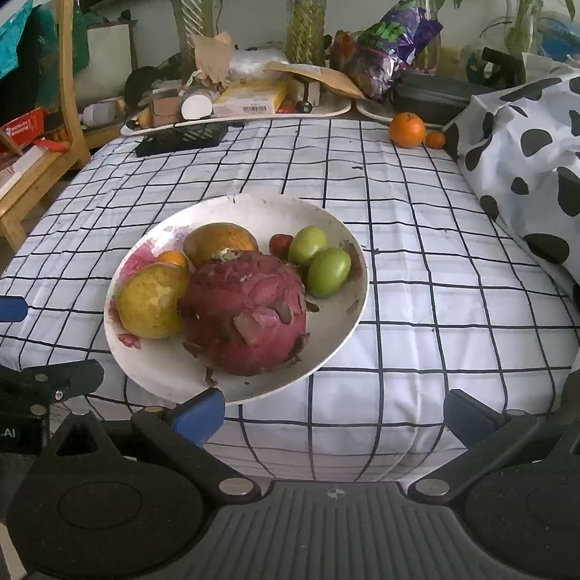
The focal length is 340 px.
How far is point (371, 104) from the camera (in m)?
0.502
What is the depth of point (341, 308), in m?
0.237
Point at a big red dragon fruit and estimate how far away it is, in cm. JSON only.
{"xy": [241, 308], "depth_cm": 16.5}
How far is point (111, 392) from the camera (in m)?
0.208
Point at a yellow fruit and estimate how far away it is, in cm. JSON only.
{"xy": [147, 296], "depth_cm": 19.1}
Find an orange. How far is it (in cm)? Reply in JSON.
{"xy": [407, 131], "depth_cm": 40.3}
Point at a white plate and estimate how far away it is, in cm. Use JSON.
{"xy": [162, 365], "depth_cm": 20.7}
